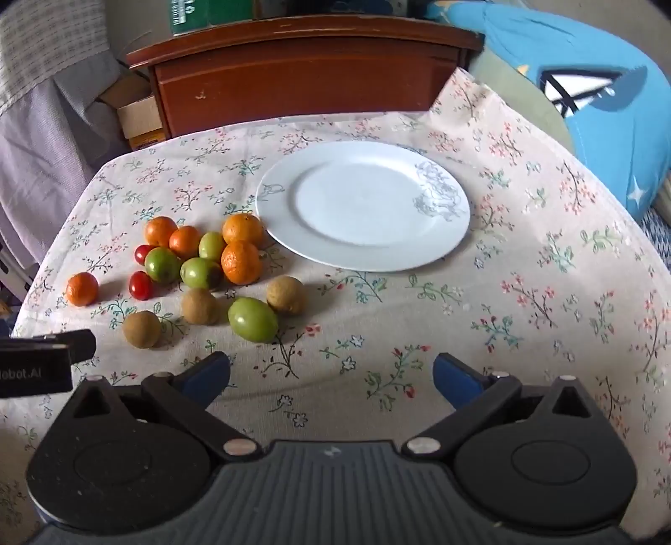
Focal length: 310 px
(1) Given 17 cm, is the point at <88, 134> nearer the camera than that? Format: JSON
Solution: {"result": false}
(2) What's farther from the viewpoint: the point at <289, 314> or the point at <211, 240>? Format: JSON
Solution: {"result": "point at <211, 240>"}
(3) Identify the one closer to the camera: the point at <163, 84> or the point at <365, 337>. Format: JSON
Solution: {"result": "point at <365, 337>"}
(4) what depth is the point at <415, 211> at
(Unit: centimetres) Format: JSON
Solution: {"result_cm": 28.4}
